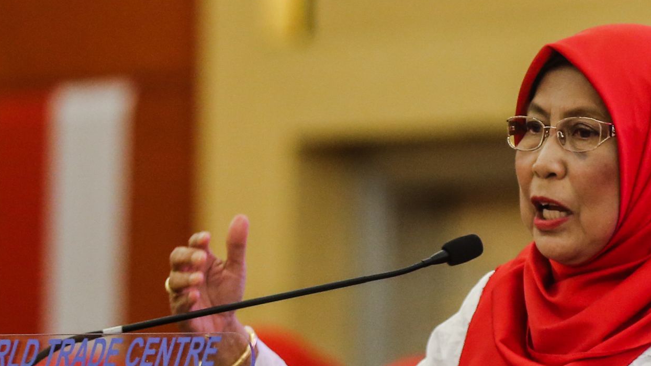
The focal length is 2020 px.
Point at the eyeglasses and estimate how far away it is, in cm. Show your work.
Position in the image: (564, 133)
Opposite edges: (507, 133), (614, 134)
Apparent size = sqrt((614 - 507)^2 + (134 - 133)^2) = 107 px
Real size ≈ 10.3 cm
Distance = focal length * real size / apparent size = 2020 * 10.3 / 107 = 194.4 cm
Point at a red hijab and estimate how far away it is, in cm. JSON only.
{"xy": [637, 269], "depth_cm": 192.9}
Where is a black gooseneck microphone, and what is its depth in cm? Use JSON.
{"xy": [444, 255], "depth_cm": 195.9}
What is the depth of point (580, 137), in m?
1.938
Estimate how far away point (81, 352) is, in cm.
159.9
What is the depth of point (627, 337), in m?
1.878
